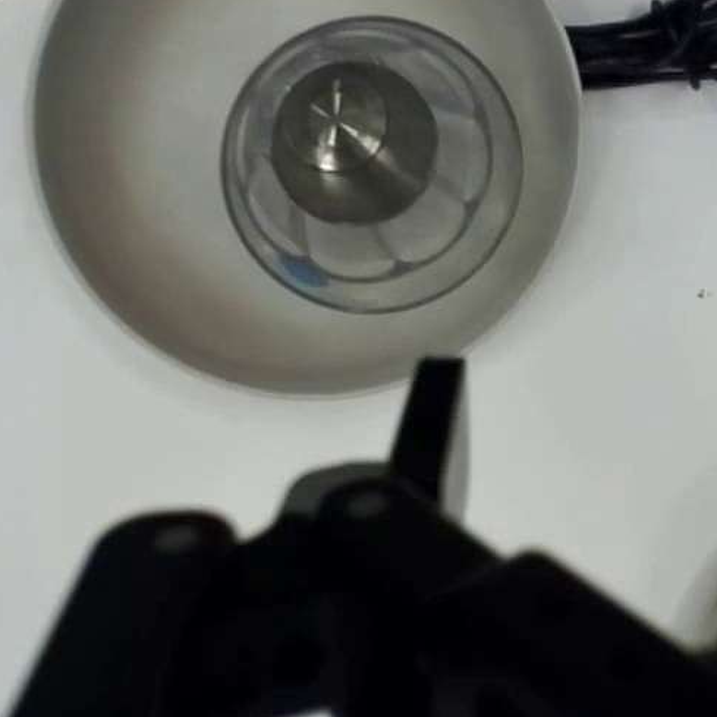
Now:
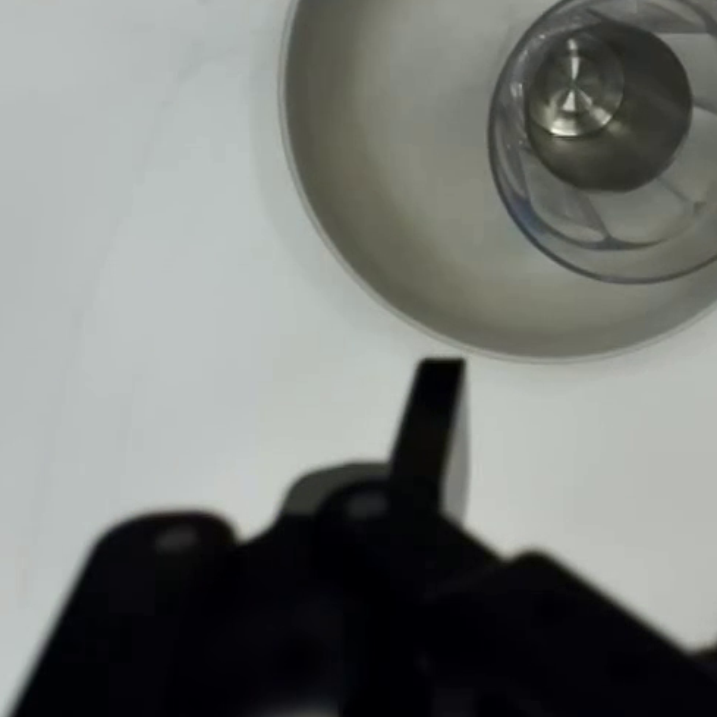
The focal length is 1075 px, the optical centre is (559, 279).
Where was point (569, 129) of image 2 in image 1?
[339, 165]
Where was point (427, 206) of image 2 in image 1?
[241, 274]
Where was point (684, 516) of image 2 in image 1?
[591, 468]
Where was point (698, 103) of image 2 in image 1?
[438, 110]
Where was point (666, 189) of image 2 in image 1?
[445, 194]
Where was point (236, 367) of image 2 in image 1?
[119, 483]
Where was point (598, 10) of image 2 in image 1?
[307, 59]
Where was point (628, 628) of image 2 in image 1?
on the gripper
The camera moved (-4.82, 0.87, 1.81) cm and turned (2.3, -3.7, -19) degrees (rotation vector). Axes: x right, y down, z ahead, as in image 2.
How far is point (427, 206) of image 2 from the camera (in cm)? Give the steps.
Match in image 1: (241, 274)
Lens distortion: small
Without the rotation = (241, 274) rotated by (-2.3, 3.7, 19) degrees = (326, 226)
Disparity in x = 326 − 427 = -101 px
Pixels from centre = 326 − 559 = -233 px
Depth = (focal length × move right − pixels from centre × move ahead) / disparity = (1075 × (-4.82) − (-233) × 1.81) / (-101) = (-5181.5 − (-421.73)) / (-101) = -4759.77 / (-101) = 47.1 cm
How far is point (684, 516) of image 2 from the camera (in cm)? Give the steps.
Match in image 1: (591, 468)
Lens distortion: small
Without the rotation = (591, 468) rotated by (-2.3, 3.7, 19) degrees = (589, 524)
Disparity in x = 589 − 684 = -95 px
Pixels from centre = 589 − 559 = 30 px
Depth = (focal length × move right − pixels from centre × move ahead) / disparity = (1075 × (-4.82) − 30 × 1.81) / (-95) = (-5181.5 − 54.3) / (-95) = -5235.8 / (-95) = 55.1 cm
